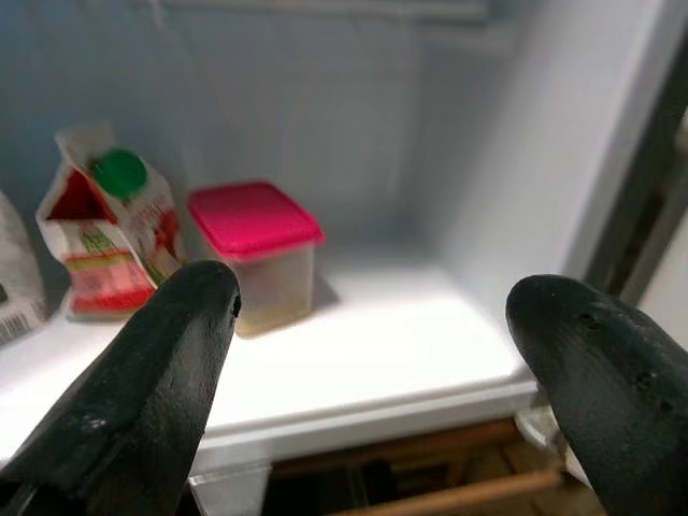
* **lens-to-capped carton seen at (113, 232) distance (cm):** 30
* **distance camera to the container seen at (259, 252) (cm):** 30
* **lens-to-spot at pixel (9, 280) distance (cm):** 28
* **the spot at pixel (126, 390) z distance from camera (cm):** 6
